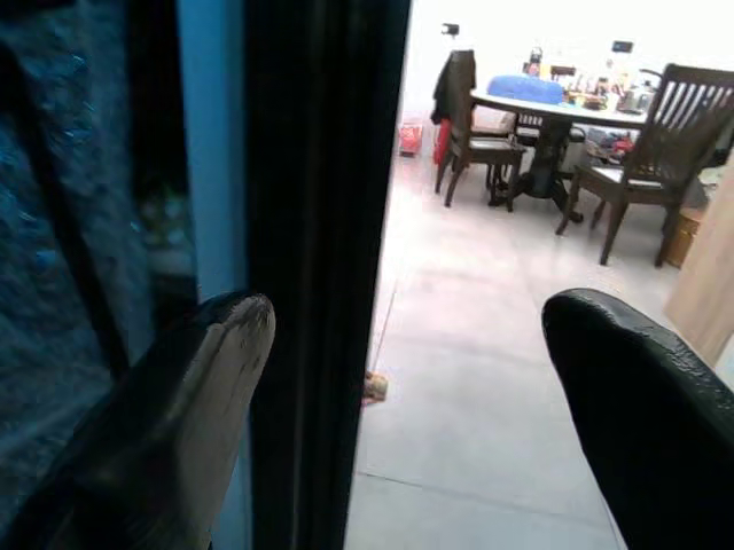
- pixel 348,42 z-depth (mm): 179
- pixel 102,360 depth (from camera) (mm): 251
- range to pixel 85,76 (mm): 202
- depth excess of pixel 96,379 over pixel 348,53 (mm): 73
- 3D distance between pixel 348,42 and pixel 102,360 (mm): 206
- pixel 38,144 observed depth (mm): 203
